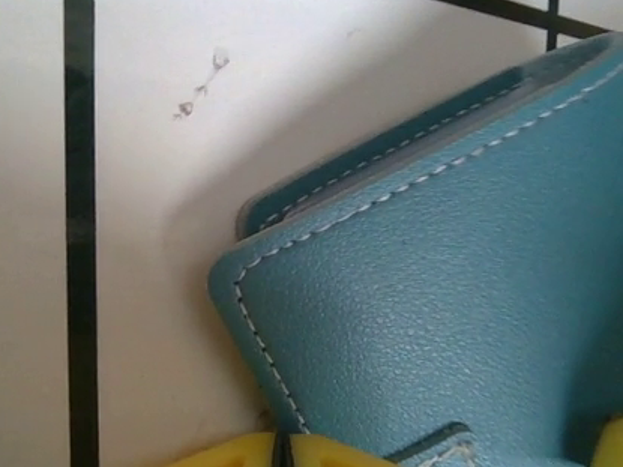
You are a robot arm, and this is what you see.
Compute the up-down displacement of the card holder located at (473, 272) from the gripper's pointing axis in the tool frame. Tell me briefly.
0.030 m up relative to the gripper axis.
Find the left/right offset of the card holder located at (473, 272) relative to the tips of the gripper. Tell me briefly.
0.028 m right, more or less.
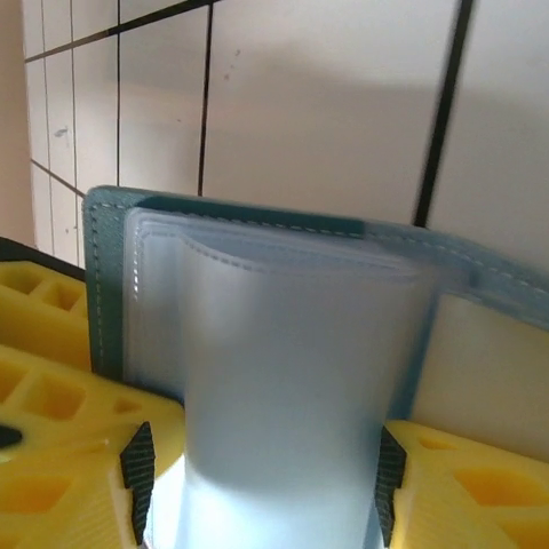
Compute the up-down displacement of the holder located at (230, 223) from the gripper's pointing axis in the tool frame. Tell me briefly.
0.044 m up relative to the gripper axis.
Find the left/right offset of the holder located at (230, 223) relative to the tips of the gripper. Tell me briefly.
0.006 m left, more or less.
